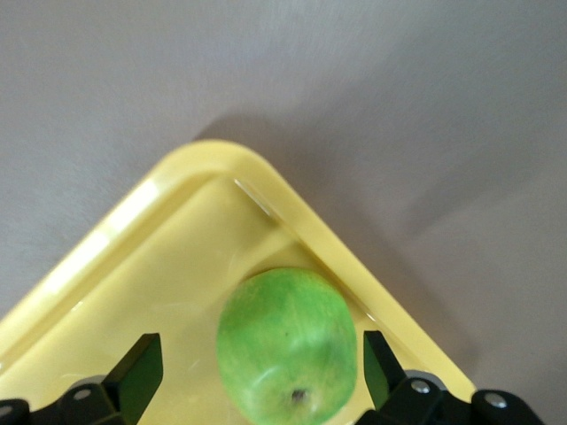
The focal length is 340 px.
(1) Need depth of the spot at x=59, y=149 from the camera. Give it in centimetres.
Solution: 18.6 centimetres
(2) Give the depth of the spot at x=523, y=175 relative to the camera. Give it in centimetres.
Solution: 20.0 centimetres
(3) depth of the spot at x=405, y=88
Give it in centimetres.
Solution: 18.0 centimetres
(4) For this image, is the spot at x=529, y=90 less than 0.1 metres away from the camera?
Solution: nope
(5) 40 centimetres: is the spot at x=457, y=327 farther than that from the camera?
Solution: nope
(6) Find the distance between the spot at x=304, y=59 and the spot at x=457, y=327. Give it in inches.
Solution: 8.1 inches
